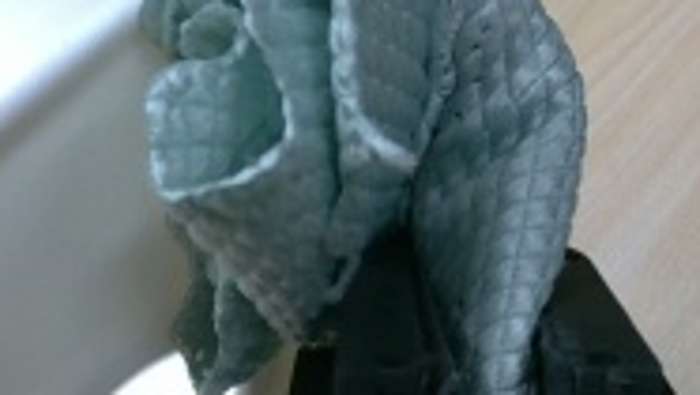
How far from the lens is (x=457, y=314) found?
87 mm

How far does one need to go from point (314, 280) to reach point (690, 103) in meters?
0.191

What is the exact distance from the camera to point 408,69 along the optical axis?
9.2cm

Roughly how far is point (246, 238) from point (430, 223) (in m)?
0.021

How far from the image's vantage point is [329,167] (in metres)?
0.092

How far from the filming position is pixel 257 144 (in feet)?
0.314

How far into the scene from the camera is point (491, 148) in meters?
0.092

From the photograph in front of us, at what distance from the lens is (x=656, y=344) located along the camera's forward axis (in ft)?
0.656

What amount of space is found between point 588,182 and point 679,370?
6.4 centimetres

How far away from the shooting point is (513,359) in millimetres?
82

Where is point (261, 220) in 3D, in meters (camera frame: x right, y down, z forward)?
(-0.010, 0.003, 0.092)

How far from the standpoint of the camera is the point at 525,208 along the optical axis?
88 millimetres

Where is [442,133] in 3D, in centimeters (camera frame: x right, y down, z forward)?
(1.1, -0.7, 9.4)

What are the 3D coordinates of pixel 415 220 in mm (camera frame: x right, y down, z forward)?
(8, 3, 96)

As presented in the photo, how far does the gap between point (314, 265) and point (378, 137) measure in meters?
0.017

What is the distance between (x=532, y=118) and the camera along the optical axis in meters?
0.091

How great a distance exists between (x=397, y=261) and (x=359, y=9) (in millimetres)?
29
